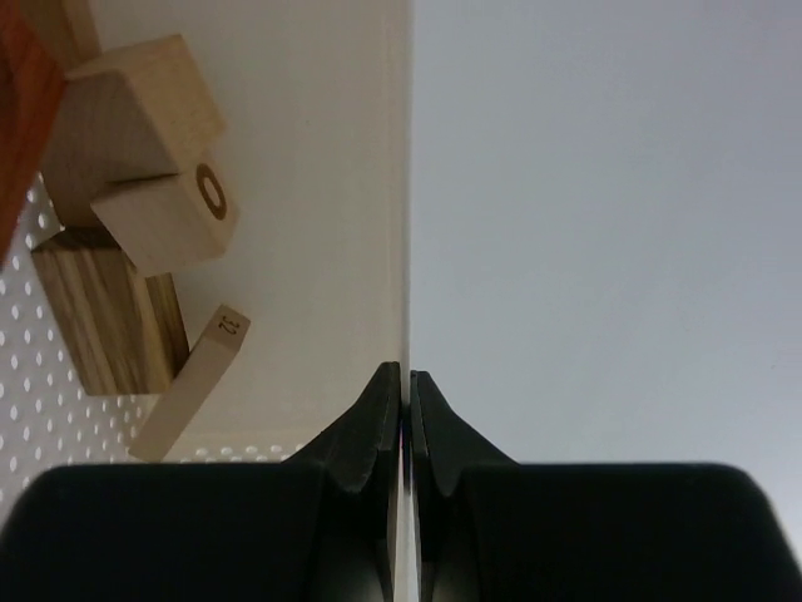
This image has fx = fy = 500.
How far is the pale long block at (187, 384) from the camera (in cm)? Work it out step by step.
Physical span ≈ 1.6 cm
Endpoints: (175, 377), (206, 397)
Span in pixels = √((206 - 175)² + (397 - 377)²) = 37 px
Distance = focal length · physical span / span in pixels = 500 · 1.6 / 37 = 21.6 cm
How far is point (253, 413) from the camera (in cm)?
23.1
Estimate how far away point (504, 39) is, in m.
0.539
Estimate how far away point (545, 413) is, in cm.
70.9
